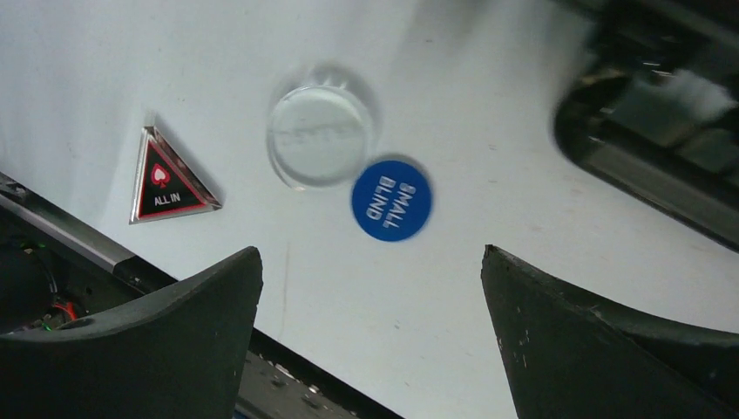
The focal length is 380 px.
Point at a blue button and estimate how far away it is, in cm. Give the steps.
Location: (391, 194)
Opposite edges: (369, 234), (413, 167)
Size in the image = sqrt((413 - 369)^2 + (234 - 167)^2) = 80 px
True size ≈ 4.8 cm
Distance from the camera = focal length * true size / size in the image = 380 * 4.8 / 80 = 22.8 cm
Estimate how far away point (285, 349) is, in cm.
26.8
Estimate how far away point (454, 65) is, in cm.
19.8
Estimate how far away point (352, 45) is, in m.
0.207
